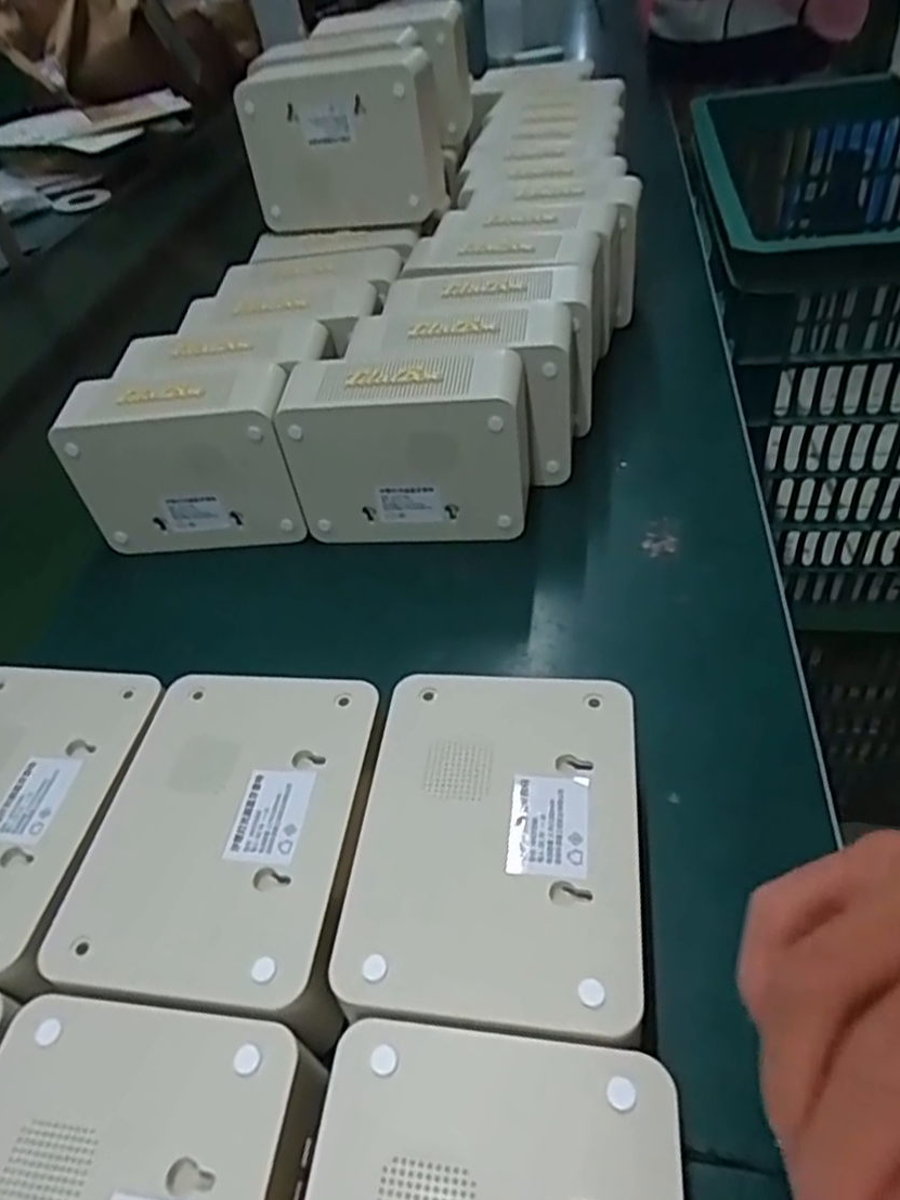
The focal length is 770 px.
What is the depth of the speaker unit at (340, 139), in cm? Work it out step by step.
Edge pixels: (241, 136), (440, 136)
True size ≈ 15.4 cm
Apparent size = 440 - 241 = 199 px
Distance = focal length * true size / apparent size = 770 * 15.4 / 199 = 59.6 cm
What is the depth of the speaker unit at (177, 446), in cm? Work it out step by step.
Edge pixels: (56, 457), (283, 457)
True size ≈ 14.8 cm
Apparent size = 283 - 56 = 227 px
Distance = focal length * true size / apparent size = 770 * 14.8 / 227 = 50.2 cm
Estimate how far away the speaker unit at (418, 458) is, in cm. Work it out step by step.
Edge pixels: (279, 443), (528, 443)
True size ≈ 15.5 cm
Apparent size = 528 - 279 = 249 px
Distance = focal length * true size / apparent size = 770 * 15.5 / 249 = 47.9 cm
